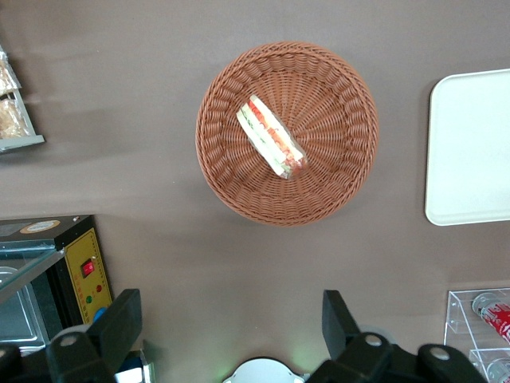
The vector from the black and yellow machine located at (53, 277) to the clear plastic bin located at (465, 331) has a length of 0.80 m.
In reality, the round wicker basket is 0.29 m wide.
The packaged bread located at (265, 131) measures 0.05 m across.
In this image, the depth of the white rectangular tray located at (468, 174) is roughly 0.56 m.
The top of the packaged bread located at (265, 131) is 0.13 m above the table.
